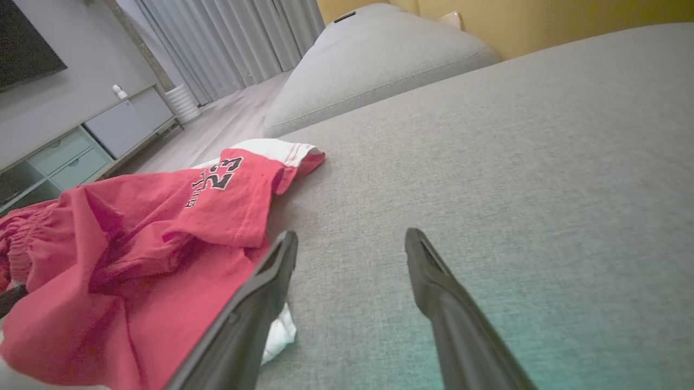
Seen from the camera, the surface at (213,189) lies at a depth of 19.6 cm.
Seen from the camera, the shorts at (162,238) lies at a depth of 19.9 cm.
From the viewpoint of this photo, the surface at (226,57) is 336.0 cm away.
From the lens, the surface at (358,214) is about 18.8 cm away.
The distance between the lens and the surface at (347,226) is 18.2 cm.
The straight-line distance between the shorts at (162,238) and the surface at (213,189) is 5.4 cm.
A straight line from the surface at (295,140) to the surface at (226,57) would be 387.5 cm long.
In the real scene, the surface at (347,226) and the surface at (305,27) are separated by 380.8 cm, point to point.
